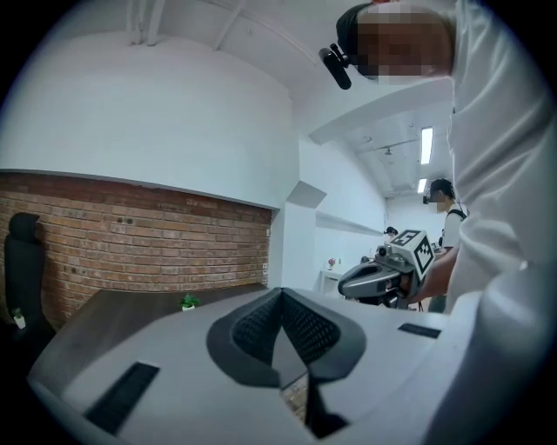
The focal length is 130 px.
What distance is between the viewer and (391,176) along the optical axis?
2.908 m

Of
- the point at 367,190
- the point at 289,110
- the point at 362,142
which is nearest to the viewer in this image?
the point at 289,110

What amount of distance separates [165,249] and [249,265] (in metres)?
0.640

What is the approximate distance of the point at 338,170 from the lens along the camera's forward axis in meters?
1.830

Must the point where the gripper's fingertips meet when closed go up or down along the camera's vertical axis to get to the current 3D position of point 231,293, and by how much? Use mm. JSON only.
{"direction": "down", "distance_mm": 442}

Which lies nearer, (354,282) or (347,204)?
(354,282)

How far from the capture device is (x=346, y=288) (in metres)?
0.185

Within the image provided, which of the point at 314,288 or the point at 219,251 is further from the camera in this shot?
the point at 314,288

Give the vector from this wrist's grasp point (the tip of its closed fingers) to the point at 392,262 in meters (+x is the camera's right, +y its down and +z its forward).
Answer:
(0.202, 0.019, 0.081)

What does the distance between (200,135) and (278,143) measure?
69.6 centimetres

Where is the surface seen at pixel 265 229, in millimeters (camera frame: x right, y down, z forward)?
(-111, 57, 1179)

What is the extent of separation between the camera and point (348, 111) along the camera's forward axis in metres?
0.755

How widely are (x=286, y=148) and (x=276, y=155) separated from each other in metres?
0.118

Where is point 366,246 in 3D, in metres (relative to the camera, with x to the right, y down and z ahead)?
(2.242, 0.577, 2.921)

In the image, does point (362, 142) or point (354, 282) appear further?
point (362, 142)

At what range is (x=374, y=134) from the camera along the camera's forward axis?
1745mm

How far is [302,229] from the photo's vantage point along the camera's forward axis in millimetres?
1178

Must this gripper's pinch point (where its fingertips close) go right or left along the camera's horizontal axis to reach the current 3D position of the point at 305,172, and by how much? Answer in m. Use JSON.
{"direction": "right", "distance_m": 0.208}

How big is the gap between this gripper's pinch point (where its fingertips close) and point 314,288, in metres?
1.720

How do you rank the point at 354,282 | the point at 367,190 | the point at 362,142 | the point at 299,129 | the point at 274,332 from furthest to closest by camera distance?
the point at 367,190, the point at 362,142, the point at 299,129, the point at 354,282, the point at 274,332

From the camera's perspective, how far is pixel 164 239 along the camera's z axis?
685mm

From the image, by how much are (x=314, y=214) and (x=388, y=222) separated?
4.759 meters

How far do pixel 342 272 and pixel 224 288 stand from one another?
1.399 m

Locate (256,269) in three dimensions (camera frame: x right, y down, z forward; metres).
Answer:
(-0.191, 0.406, 1.101)

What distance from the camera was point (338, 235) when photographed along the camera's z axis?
1.986m

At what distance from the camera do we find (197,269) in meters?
0.809

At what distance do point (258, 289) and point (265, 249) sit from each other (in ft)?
1.193
